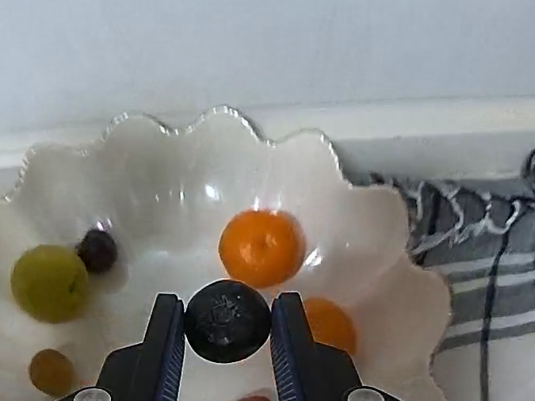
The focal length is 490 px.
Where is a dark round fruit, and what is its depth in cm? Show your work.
Location: (226, 316)
Endpoints: (209, 285), (245, 357)
Span in the image = sqrt((245 - 209)**2 + (357 - 285)**2) = 80 px
Physical span ~ 2.1 cm
Depth = focal length * physical span / span in the image = 490 * 2.1 / 80 = 12.9 cm
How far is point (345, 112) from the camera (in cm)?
32.9
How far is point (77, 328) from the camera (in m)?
0.284
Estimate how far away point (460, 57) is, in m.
0.295
